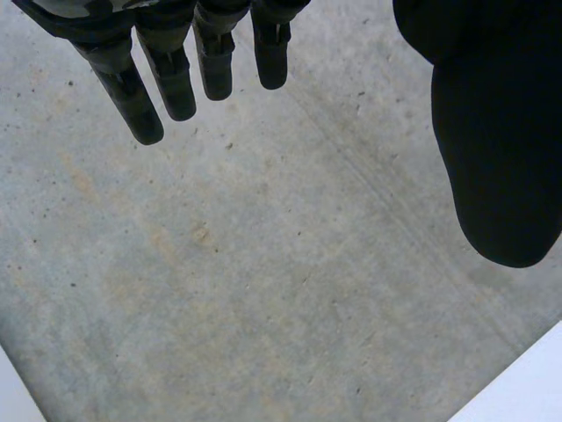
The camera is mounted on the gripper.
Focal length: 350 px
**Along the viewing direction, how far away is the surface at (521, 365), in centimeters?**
44.5 cm

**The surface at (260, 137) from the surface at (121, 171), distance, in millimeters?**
221 mm

